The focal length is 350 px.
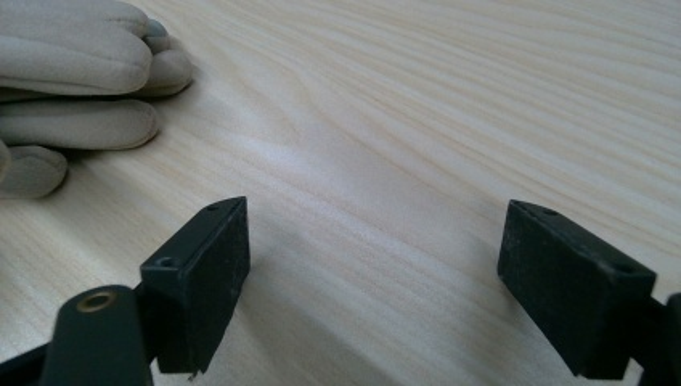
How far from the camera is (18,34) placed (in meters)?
0.085

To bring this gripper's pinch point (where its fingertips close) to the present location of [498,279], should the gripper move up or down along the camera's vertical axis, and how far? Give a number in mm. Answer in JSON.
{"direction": "down", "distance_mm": 19}

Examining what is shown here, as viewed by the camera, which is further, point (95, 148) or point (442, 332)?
point (95, 148)

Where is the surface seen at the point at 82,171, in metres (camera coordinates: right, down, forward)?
(-0.091, -0.008, 0.123)

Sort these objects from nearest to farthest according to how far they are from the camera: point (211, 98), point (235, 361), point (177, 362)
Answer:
point (177, 362), point (235, 361), point (211, 98)

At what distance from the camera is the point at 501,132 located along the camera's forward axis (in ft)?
0.431

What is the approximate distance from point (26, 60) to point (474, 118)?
138 mm

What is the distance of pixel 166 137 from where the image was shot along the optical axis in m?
0.130

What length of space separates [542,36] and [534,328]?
131 mm

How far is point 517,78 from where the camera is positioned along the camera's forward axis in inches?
5.72

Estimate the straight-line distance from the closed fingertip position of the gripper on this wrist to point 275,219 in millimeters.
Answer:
30

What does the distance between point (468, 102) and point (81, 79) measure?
0.422ft

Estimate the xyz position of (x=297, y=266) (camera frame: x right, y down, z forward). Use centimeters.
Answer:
(-1.3, 2.2, 10.6)

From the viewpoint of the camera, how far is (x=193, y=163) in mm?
124

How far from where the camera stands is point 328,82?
14.4 cm

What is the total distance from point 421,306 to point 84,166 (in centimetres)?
12.5

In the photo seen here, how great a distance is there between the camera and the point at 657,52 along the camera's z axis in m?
0.151

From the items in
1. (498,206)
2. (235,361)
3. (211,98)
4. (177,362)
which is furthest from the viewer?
(211,98)

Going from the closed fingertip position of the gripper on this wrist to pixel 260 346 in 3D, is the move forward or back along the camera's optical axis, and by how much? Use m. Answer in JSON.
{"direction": "back", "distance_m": 0.017}

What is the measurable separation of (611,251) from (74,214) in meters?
0.147

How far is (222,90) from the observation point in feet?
0.465

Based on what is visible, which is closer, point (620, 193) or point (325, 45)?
point (620, 193)

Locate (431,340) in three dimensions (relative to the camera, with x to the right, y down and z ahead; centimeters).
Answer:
(2.5, 4.1, 9.6)

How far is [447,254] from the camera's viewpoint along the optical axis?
108 mm

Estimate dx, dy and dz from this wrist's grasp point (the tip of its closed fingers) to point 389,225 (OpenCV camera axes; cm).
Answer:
(0.7, 0.4, 0.0)

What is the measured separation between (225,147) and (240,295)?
55mm

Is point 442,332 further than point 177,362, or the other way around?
point 442,332
